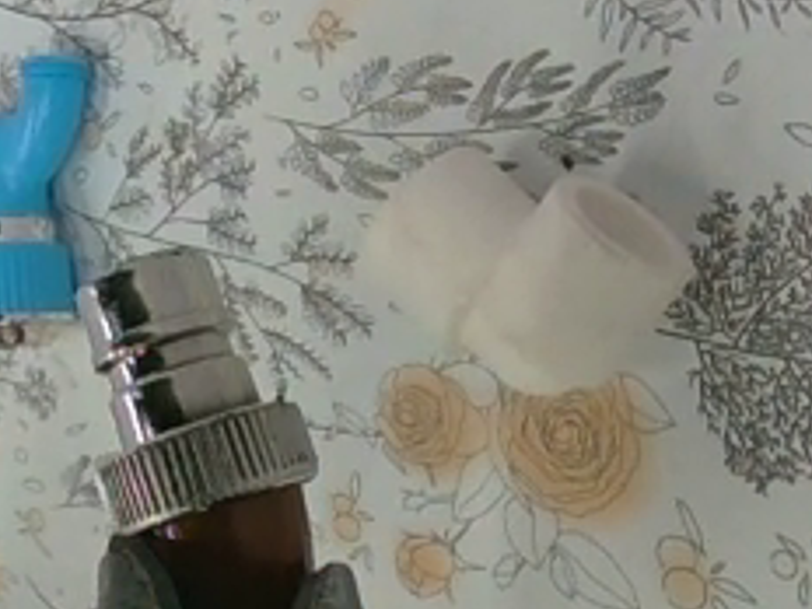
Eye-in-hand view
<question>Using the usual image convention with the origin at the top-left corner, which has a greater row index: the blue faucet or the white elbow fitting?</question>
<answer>the white elbow fitting</answer>
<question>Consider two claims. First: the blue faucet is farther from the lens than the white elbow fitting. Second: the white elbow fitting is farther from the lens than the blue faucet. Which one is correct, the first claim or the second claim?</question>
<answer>the first claim</answer>
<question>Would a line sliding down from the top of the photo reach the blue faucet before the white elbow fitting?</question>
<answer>yes</answer>
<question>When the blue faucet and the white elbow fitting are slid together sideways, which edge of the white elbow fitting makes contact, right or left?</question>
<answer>left</answer>
